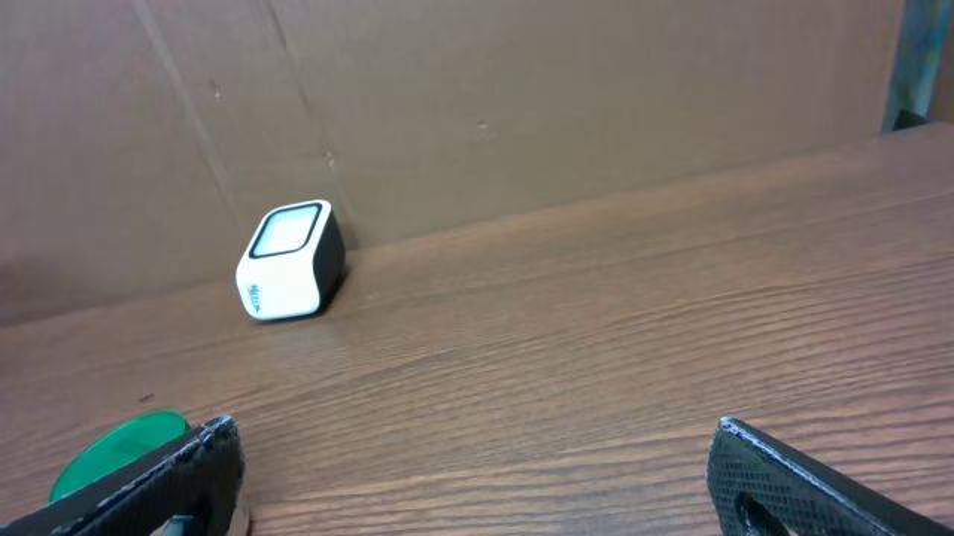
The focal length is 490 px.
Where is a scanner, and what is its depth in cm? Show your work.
Pixel: (291, 261)
Edges: (235, 273), (345, 251)
Size in the image = √((345 - 235)² + (273 - 251)²) = 112 px
True size ≈ 11.9 cm
Distance = focal length × true size / size in the image = 490 × 11.9 / 112 = 52.1 cm
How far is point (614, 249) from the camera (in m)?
0.488
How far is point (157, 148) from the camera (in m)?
0.591
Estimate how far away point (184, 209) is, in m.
0.627
